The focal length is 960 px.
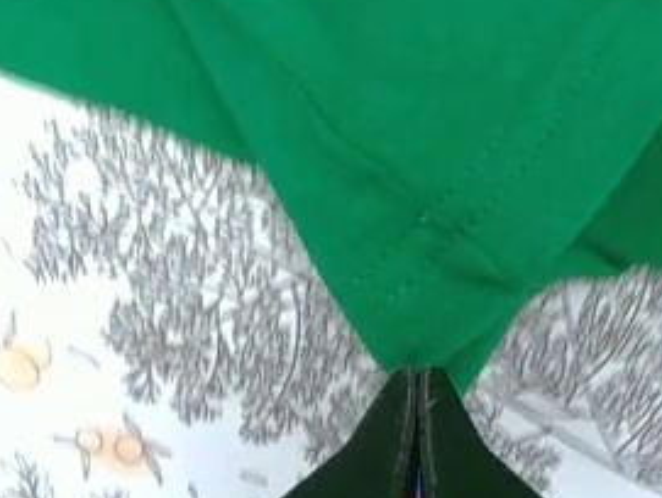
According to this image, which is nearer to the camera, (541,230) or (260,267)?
(541,230)

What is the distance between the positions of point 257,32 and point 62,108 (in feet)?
0.150

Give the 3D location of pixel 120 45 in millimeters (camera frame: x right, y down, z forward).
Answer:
(-41, -40, 195)

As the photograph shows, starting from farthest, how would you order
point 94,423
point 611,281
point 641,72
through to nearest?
point 94,423 → point 611,281 → point 641,72

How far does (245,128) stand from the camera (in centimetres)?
18.7

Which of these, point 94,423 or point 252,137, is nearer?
point 252,137

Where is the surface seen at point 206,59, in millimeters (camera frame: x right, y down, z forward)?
(-23, -36, 188)

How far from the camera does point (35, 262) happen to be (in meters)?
0.210

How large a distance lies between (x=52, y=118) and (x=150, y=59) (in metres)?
0.025

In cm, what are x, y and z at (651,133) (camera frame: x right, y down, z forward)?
(5.8, -2.1, 16.8)

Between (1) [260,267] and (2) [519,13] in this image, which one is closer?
(2) [519,13]

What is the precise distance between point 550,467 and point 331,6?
4.17 inches

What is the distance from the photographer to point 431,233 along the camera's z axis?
17.8cm

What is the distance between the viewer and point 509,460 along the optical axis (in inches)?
8.02

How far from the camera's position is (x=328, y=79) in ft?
0.595

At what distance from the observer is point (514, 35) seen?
17.7cm

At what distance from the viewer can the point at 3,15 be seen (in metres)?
0.197

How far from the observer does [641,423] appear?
0.647ft

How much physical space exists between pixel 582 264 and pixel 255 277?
6.7cm

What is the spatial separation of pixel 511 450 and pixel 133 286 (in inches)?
3.46

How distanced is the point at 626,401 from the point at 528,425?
0.070 feet

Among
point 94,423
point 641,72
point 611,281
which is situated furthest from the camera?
point 94,423

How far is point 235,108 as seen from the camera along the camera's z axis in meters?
0.187
